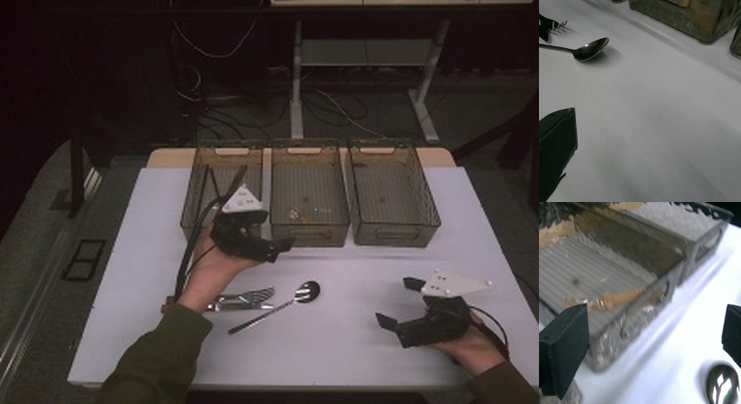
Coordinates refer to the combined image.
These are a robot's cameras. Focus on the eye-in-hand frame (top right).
- depth of the forks located at (x=547, y=23): 259 mm
- the spoon located at (x=586, y=50) observed depth: 201 mm
- further back: point (x=619, y=15) or point (x=548, y=81): point (x=619, y=15)
- less depth (point (x=685, y=14) vs point (x=692, y=97)): point (x=692, y=97)
- point (x=655, y=29) depth beyond point (x=618, y=92): 68 mm
- range the spoon located at (x=586, y=50) to the forks located at (x=547, y=23): 107 mm
- true distance point (x=692, y=97) to point (x=619, y=15): 180 mm
- point (x=650, y=83) z distance from camera: 178 mm
